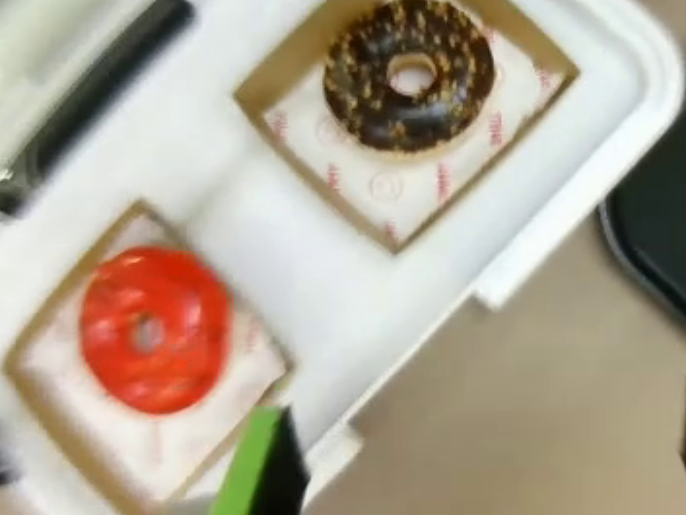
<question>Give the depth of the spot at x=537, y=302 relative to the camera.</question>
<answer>37 cm from the camera.</answer>
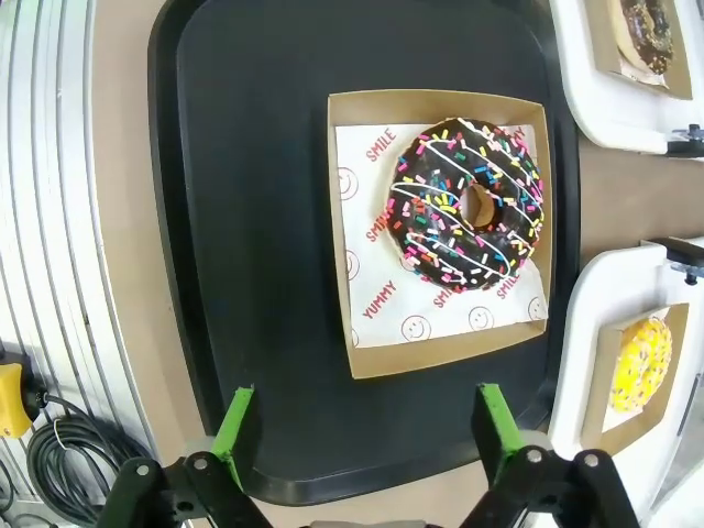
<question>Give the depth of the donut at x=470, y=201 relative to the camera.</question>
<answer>20 cm from the camera.</answer>
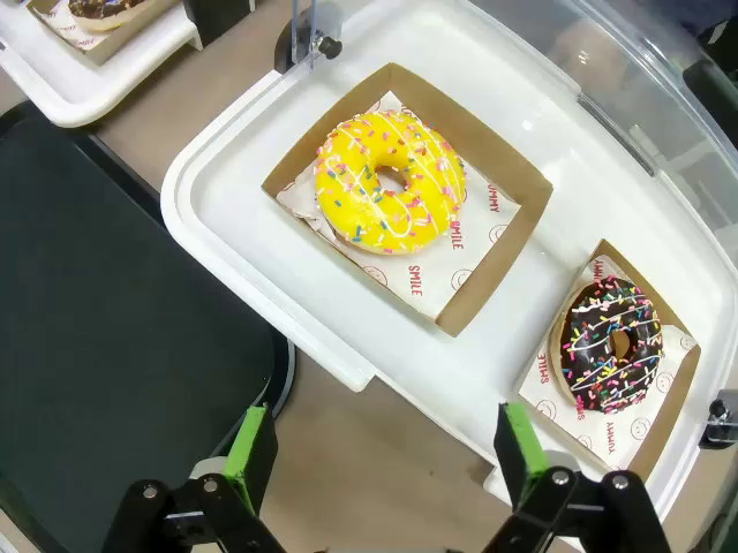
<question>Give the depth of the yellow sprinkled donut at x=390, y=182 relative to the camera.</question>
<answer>26 cm from the camera.</answer>
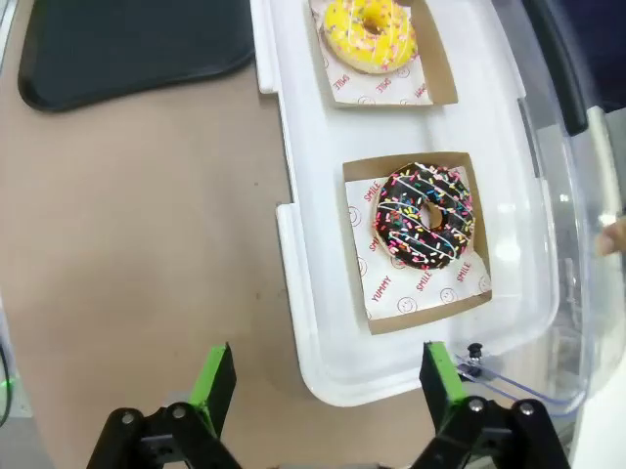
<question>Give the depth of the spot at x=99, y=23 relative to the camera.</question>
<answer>27 cm from the camera.</answer>
